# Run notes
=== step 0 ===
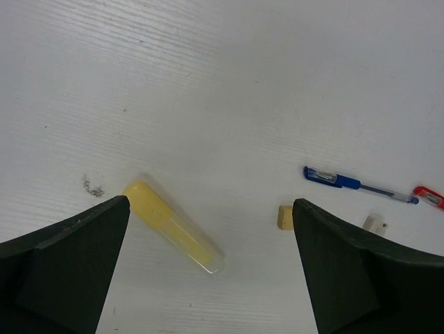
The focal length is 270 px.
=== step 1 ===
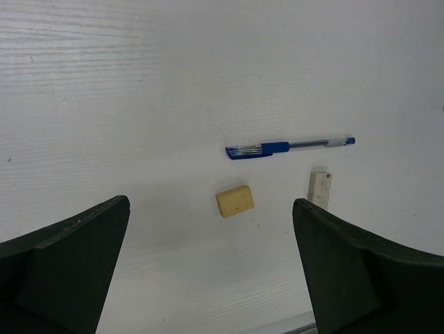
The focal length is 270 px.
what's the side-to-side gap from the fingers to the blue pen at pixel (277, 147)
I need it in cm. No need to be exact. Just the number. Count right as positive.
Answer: +6
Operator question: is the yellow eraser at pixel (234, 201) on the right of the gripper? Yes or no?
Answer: yes
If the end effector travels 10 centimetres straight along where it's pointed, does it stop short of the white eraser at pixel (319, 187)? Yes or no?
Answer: no
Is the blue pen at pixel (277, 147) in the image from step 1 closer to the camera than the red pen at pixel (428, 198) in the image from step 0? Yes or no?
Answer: yes
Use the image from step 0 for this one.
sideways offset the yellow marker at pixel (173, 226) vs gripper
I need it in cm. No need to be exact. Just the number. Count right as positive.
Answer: -3
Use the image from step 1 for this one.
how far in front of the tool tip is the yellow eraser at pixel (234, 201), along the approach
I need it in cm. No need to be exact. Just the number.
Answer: 6
